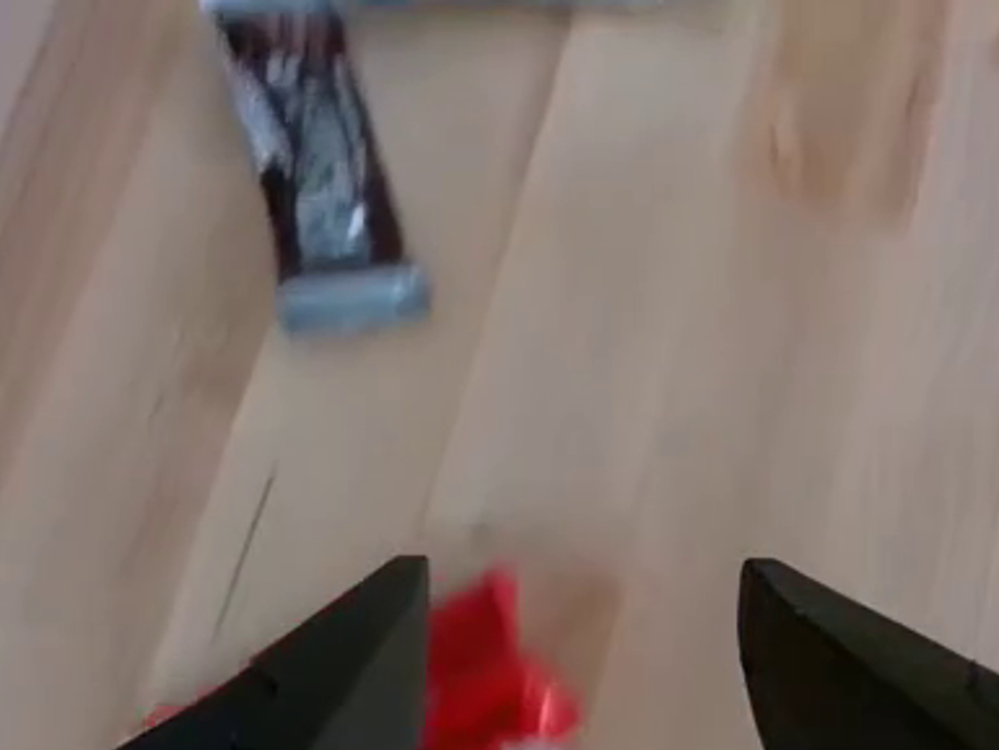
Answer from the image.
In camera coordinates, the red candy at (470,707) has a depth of 6 inches.
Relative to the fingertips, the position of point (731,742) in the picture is lower.
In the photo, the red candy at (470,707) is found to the left of the gripper.
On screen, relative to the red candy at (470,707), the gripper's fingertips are higher.
